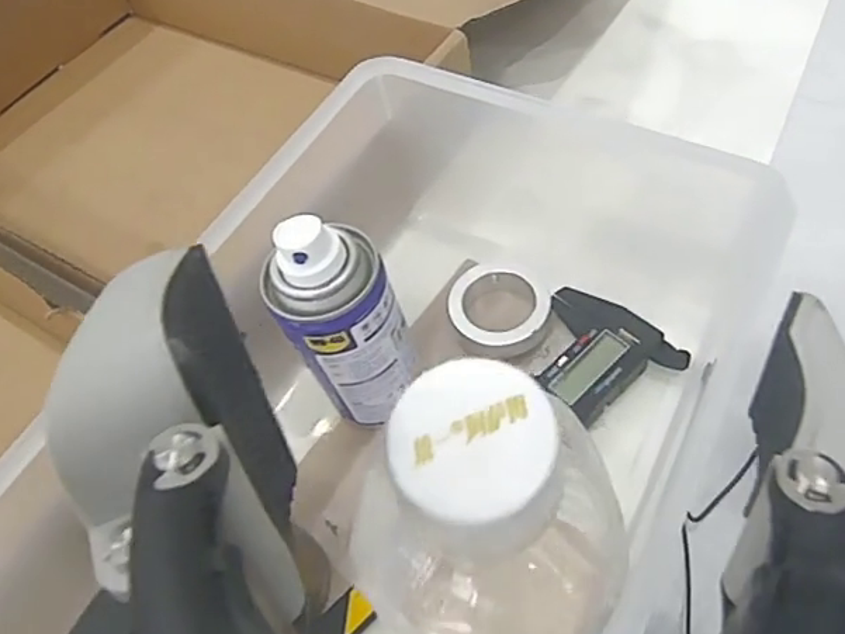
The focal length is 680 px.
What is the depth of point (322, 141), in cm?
29.2
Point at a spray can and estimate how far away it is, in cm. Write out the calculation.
Position in the image: (326, 291)
Opposite edges: (296, 347), (387, 283)
Size in pixels = sqrt((387 - 296)^2 + (347 - 283)^2) = 111 px
Physical size: about 4.0 cm
Distance = focal length * physical size / size in pixels = 680 * 4.0 / 111 = 24.5 cm
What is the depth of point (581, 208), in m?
0.334
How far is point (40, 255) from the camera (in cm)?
30.2
